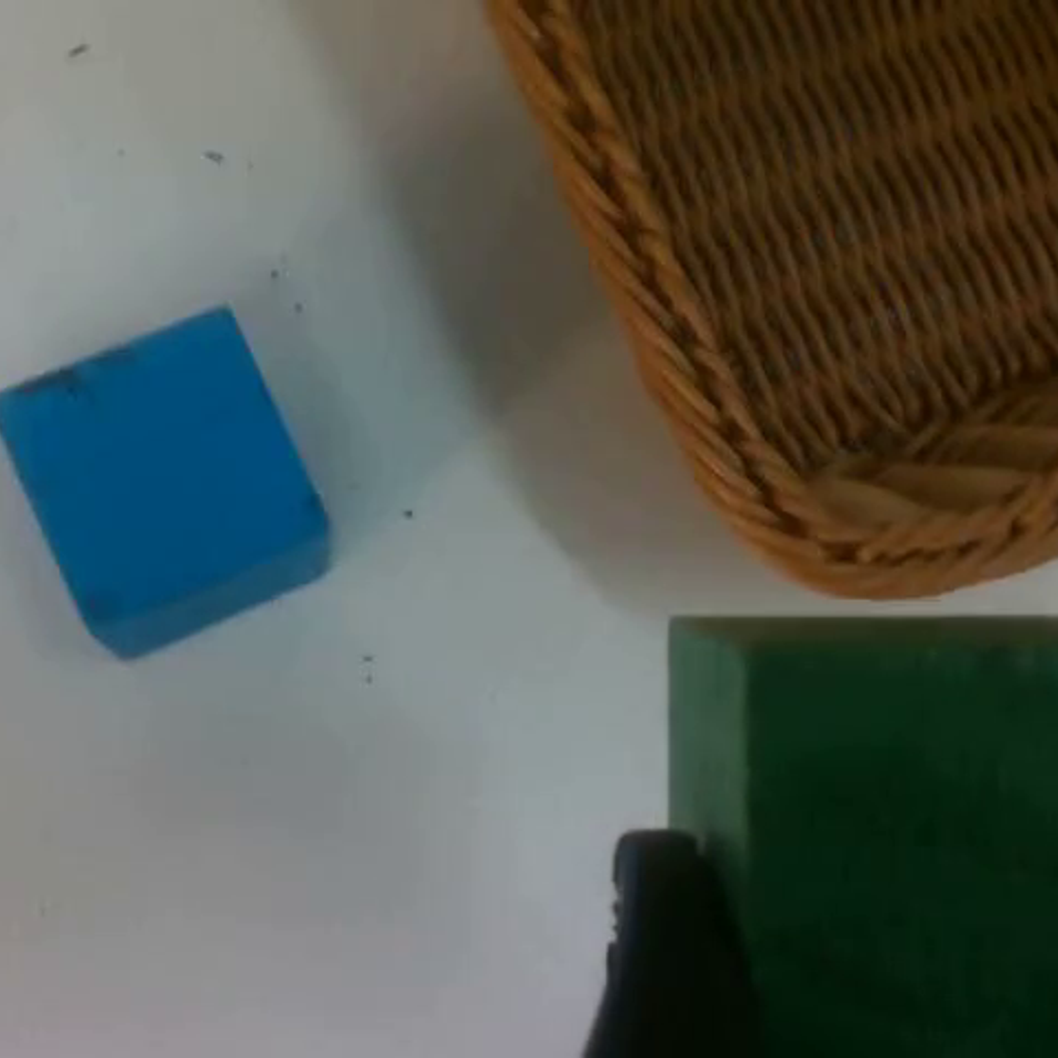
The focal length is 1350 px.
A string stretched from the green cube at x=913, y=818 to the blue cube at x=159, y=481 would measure one hundred eighty-eight millimetres.
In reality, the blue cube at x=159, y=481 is forty-nine millimetres wide.
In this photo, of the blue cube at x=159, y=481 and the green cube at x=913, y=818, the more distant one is the blue cube.
